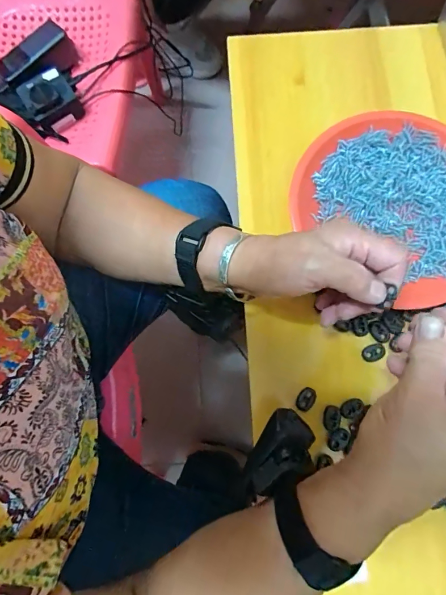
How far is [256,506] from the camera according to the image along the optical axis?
0.263 meters

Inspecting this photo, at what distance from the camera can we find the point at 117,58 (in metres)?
0.626

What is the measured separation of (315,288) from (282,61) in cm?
30.3

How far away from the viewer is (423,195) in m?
0.359

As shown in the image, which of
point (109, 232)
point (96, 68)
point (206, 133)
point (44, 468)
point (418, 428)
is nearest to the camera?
point (418, 428)

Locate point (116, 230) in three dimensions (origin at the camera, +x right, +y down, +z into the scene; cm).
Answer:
(-9.3, -5.9, 31.5)

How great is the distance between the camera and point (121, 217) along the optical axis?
31.7 centimetres

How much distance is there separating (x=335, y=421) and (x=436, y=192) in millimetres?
244

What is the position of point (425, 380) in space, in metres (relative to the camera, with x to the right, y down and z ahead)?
(0.118, 0.048, 0.211)

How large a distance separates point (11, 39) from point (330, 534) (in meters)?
0.886

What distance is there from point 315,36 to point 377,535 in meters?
0.472

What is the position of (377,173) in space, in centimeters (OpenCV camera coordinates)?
(15.5, -12.4, 36.3)

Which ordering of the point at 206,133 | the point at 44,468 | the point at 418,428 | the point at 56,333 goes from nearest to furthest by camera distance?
the point at 418,428, the point at 44,468, the point at 56,333, the point at 206,133

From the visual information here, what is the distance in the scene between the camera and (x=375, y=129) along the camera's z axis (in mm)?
364

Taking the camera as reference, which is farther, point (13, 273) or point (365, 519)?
point (13, 273)

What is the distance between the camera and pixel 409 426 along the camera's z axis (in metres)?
0.202

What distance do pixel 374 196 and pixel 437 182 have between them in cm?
6.3

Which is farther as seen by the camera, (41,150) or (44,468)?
(41,150)

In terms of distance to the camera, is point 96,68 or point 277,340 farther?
point 96,68

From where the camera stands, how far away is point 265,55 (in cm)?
41.4

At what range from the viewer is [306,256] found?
9.50 inches

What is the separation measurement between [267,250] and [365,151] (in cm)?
18.8

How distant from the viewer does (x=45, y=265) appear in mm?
276
